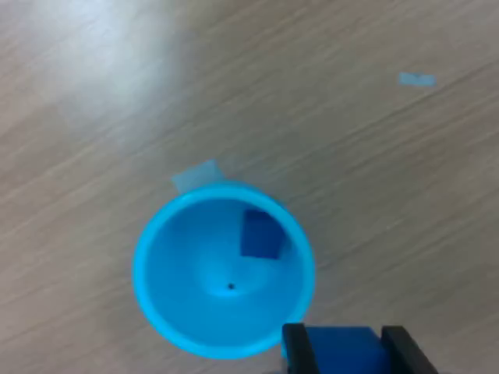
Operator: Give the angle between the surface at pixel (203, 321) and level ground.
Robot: 89°
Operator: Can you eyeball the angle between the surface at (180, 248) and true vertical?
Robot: 21°
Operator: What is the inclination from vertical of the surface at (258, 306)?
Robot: 6°
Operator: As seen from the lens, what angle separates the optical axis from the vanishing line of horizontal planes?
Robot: 80°
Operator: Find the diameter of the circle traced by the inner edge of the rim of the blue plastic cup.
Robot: 3.6 in
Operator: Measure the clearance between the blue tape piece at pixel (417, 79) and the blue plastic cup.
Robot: 4.5 in
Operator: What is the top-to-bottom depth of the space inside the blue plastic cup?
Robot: 2.9 in
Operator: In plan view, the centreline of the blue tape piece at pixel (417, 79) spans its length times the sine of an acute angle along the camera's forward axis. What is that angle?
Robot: 6°
